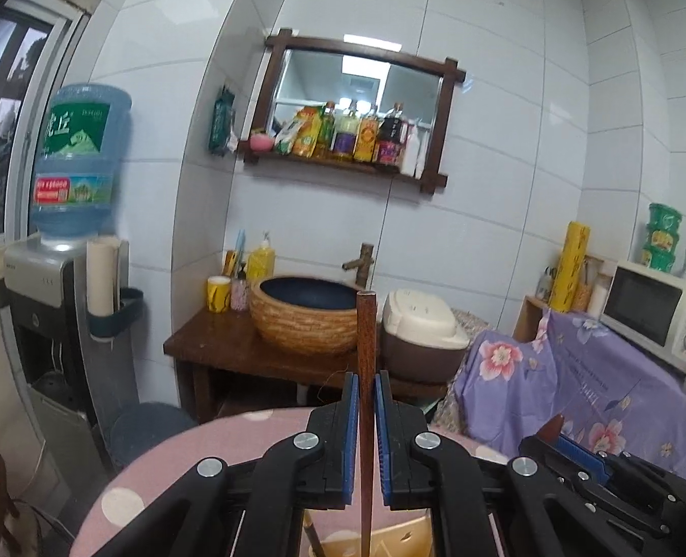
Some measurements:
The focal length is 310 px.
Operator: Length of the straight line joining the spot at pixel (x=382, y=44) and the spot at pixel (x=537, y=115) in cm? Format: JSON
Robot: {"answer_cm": 71.5}
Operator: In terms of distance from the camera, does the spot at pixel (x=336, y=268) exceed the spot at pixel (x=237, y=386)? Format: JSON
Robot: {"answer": true}
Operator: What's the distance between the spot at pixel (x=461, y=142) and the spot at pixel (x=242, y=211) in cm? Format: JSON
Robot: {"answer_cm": 87.4}
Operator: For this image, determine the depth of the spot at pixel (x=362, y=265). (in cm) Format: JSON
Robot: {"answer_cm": 108.1}
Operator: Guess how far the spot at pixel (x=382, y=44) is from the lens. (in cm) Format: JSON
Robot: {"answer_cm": 97.4}
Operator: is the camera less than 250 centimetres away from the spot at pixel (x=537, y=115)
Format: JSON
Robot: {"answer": true}
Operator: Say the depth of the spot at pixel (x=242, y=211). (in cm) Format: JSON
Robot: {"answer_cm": 112.0}
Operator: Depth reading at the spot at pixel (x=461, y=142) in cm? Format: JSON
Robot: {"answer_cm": 106.8}
